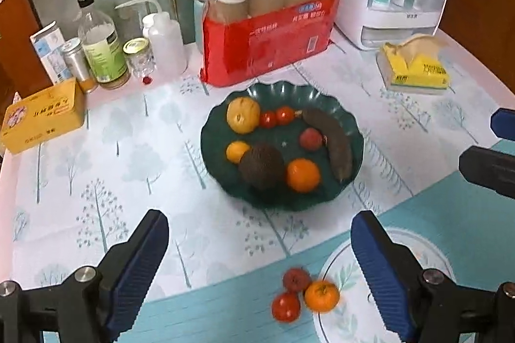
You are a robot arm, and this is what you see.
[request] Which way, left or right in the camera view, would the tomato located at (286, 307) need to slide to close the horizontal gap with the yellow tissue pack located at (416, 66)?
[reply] right
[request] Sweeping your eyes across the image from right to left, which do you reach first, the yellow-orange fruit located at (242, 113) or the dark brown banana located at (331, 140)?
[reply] the dark brown banana
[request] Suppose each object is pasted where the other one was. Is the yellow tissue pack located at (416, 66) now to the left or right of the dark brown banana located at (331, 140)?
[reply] left
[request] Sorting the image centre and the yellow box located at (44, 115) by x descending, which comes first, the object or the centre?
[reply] the centre
